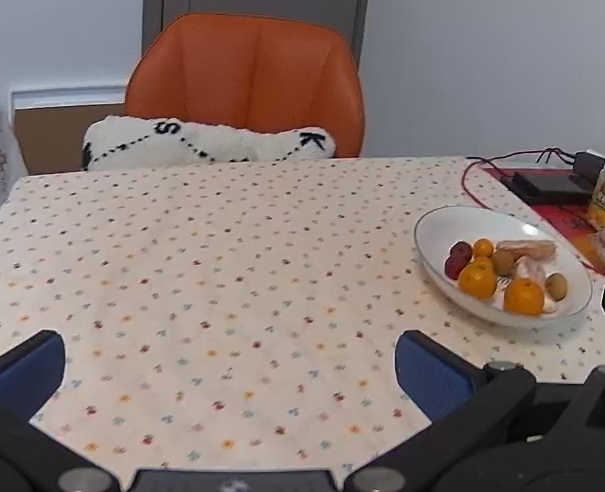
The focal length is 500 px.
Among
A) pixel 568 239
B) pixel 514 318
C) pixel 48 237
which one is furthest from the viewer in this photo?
pixel 568 239

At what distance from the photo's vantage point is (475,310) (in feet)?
1.452

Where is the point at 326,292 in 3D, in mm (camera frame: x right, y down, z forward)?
(22, 43, 467)

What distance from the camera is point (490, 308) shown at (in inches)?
16.87

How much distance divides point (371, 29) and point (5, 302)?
5.977 ft

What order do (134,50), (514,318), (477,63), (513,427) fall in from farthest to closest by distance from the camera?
(134,50), (477,63), (514,318), (513,427)

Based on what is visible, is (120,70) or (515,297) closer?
(515,297)

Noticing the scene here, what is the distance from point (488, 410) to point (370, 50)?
1.990 meters

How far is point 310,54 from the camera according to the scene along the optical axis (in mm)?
945

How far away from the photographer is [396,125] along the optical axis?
1807mm

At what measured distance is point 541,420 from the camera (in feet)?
0.288

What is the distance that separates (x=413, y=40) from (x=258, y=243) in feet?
4.546

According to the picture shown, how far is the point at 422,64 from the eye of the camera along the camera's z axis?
1.607 meters

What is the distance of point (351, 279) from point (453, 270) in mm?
108

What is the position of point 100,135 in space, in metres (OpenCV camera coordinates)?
(-0.376, -0.206, 0.870)

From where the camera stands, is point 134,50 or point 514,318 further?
point 134,50

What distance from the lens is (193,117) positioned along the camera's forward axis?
38.40 inches

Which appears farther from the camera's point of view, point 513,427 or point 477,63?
point 477,63

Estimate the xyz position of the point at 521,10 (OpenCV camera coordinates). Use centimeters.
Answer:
(61.9, -62.0, 116.9)

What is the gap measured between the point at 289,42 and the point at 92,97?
977mm

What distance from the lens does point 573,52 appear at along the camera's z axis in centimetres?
104.8

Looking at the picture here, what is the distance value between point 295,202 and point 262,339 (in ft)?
0.793

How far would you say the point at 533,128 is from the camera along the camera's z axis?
122.0 cm
